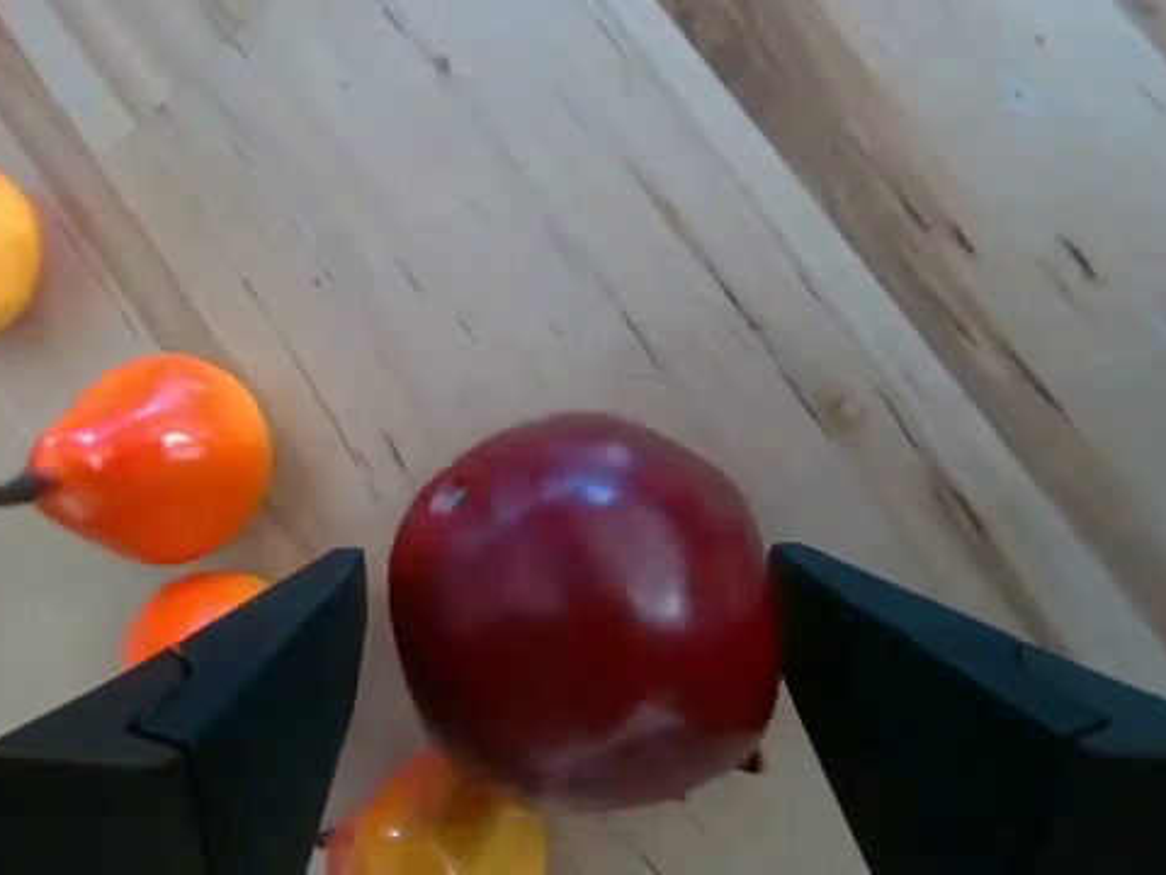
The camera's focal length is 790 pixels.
If you stood behind the lens, would the orange fruit @ x=202, y=596 be on your right compared to the dark red apple?

no

Suppose the orange fruit @ x=202, y=596 and the dark red apple traded spots. Would the orange fruit @ x=202, y=596 then be nearer the camera than the dark red apple?

yes

If the photo were cut vertically halfway between the orange fruit @ x=202, y=596 and the dark red apple, would the orange fruit @ x=202, y=596 be on the left or right piece?

left

Flicking between left and right images of a stereo camera here, which would appear to jump more: the orange fruit @ x=202, y=596 or the dark red apple?

the dark red apple

